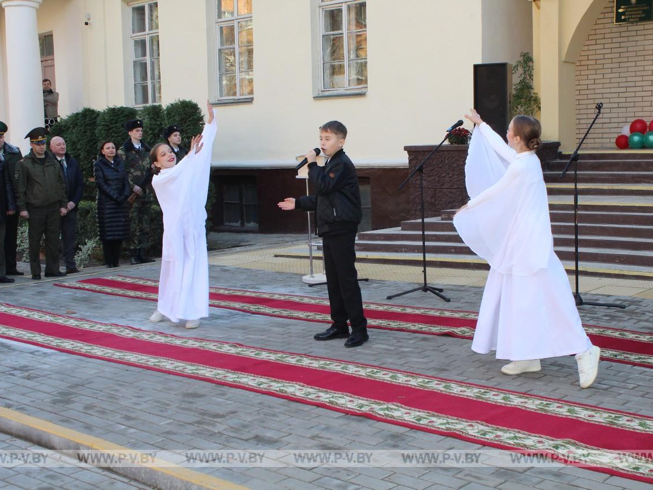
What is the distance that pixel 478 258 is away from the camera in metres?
10.8

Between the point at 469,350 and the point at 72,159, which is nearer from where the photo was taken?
the point at 469,350

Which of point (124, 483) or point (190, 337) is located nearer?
point (124, 483)

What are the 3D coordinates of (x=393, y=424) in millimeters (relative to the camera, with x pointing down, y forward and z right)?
(1065, 4997, 400)

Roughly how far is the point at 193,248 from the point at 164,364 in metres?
1.57

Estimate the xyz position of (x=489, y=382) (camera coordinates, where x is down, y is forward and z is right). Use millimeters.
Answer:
(944, 5753, 1117)

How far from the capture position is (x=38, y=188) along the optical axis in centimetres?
1118

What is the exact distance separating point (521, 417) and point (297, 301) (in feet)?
14.3

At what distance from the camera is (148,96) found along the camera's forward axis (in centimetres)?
1917

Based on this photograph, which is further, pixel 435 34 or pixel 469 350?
pixel 435 34

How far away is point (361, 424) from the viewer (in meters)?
5.03

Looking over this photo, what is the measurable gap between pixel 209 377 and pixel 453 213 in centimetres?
676

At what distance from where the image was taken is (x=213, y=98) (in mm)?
17535

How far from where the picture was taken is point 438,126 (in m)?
14.0

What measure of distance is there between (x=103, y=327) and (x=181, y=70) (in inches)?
426

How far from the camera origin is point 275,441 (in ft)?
15.8

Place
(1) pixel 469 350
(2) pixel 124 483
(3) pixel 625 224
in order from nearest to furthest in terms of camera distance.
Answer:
(2) pixel 124 483
(1) pixel 469 350
(3) pixel 625 224

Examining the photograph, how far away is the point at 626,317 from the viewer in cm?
751

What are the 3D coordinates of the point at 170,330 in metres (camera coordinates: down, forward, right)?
(0.80, 7.89, -1.46)

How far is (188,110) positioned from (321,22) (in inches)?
117

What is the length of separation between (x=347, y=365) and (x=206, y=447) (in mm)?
1786

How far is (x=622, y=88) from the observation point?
14.2 meters

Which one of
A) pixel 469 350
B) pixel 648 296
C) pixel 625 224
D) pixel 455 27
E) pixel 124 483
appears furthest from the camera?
pixel 455 27
